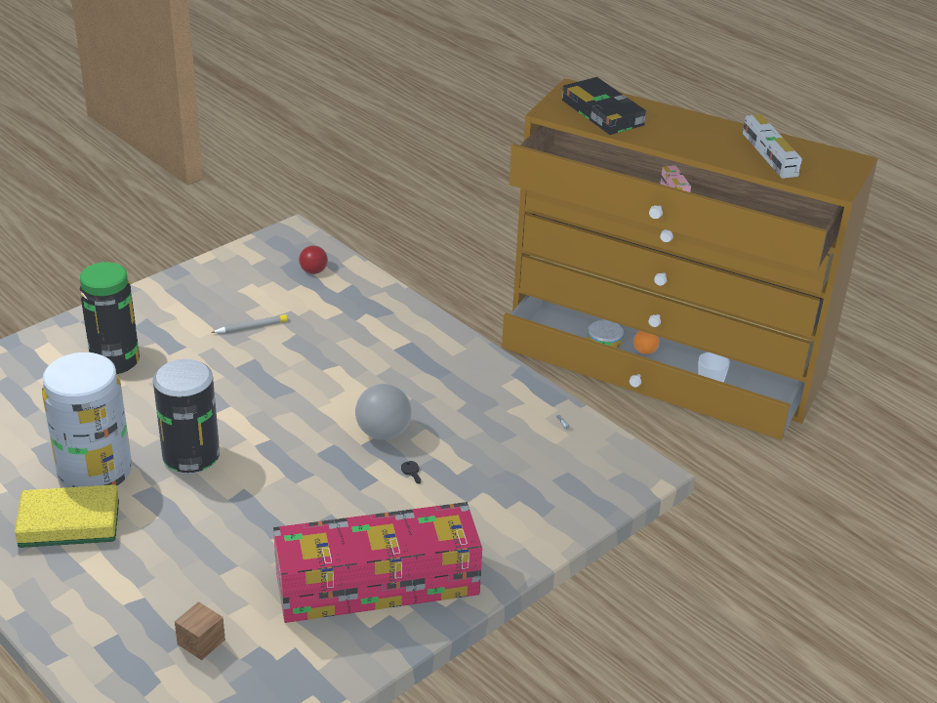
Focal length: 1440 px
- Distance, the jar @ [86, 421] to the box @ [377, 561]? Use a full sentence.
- The jar @ [86, 421] and the box @ [377, 561] are 1.2 ft apart.
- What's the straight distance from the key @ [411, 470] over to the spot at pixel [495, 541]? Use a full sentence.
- The distance separating the key @ [411, 470] and the spot at pixel [495, 541] is roughly 0.5 ft.
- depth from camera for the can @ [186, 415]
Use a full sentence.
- The photo places the can @ [186, 415] at a depth of 5.2 ft.
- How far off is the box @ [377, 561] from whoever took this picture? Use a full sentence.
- As far as I can tell, the box @ [377, 561] is 4.8 ft from the camera.
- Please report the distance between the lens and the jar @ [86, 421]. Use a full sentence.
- Looking through the camera, the jar @ [86, 421] is about 5.1 ft away.
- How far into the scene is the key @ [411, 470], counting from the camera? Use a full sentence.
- In this image, the depth of the key @ [411, 470] is roughly 5.5 ft.
